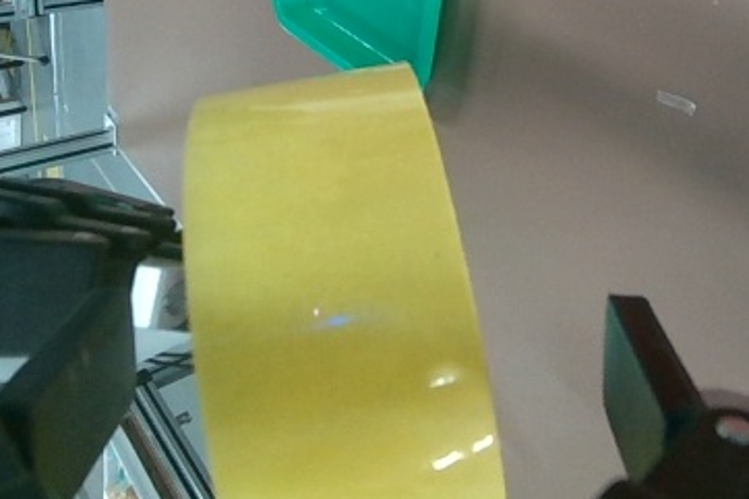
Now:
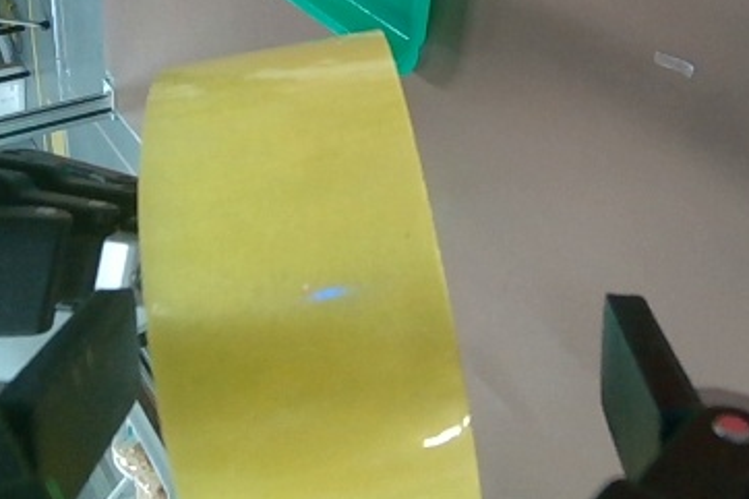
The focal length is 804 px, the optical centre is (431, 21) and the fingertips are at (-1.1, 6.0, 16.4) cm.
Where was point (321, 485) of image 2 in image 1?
[357, 493]
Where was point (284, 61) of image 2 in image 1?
[316, 90]
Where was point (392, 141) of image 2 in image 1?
[421, 166]
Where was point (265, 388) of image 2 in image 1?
[302, 398]
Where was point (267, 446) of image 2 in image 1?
[307, 455]
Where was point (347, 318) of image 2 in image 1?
[380, 332]
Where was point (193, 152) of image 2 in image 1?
[232, 175]
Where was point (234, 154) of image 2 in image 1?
[275, 179]
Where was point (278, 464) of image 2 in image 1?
[316, 473]
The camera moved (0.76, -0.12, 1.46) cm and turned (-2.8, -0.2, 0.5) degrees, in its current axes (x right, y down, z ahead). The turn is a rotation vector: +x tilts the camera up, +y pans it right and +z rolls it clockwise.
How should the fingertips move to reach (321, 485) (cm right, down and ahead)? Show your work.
Match in image 1: (357, 493)
Lens distortion: small
With the camera's turn undone = (357, 493) rotated by (2.8, 0.2, -0.5) degrees = (366, 442)
Parallax in x = 366 − 321 = 45 px
Pixels from centre = 366 − 431 = -65 px
Depth = (focal length × move right − pixels from centre × move ahead) ÷ parallax = (804 × 0.76 − (-65) × 1.46) ÷ 45 = (611.04 − (-94.9)) ÷ 45 = 705.94 ÷ 45 = 15.7 cm
Right of the camera = (x − centre x) × depth ÷ focal length = (321 − 431) × 15.7 ÷ 804 = -2.1 cm
Down from the camera = (y − centre y) × depth ÷ focal length = (485 − 21) × 15.7 ÷ 804 = 9.1 cm
From the fingertips = (right, down, depth) − fingertips = (-2.1, 9.1, 15.7) − (-1.1, 6.0, 16.4) = (-1.0, 3.1, -0.7) cm
Would the fingertips close on that exact spot? no
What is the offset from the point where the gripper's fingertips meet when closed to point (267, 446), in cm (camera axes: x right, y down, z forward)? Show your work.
Match in image 1: (307, 455)
Lens distortion: small
With the camera's turn undone = (307, 455) rotated by (2.8, 0.2, -0.5) degrees = (316, 406)
Parallax in x = 316 − 267 = 49 px
Pixels from centre = 316 − 431 = -115 px
Depth = (focal length × move right − pixels from centre × move ahead) ÷ parallax = (804 × 0.76 − (-115) × 1.46) ÷ 49 = (611.04 − (-167.9)) ÷ 49 = 778.94 ÷ 49 = 15.9 cm
Right of the camera = (x − centre x) × depth ÷ focal length = (267 − 431) × 15.9 ÷ 804 = -3.2 cm
Down from the camera = (y − centre y) × depth ÷ focal length = (446 − 21) × 15.9 ÷ 804 = 8.4 cm
From the fingertips = (right, down, depth) − fingertips = (-3.2, 8.4, 15.9) − (-1.1, 6.0, 16.4) = (-2.1, 2.4, -0.5) cm
Would the fingertips close on that exact spot? no
